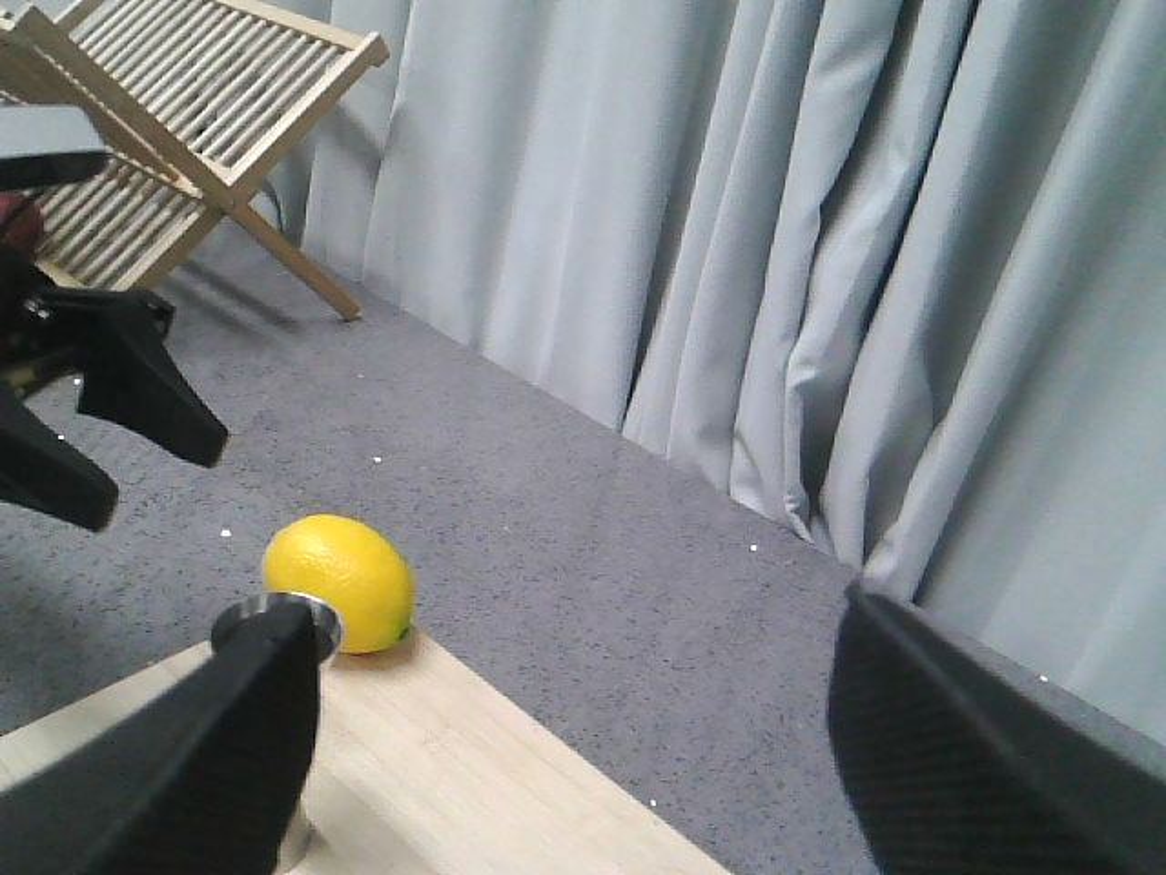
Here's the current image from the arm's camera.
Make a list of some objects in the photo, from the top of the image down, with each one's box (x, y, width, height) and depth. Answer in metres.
- wooden slatted chair: [0, 0, 388, 319], 0.865 m
- gray curtain: [306, 0, 860, 740], 0.626 m
- yellow lemon: [262, 514, 152, 139], 0.459 m

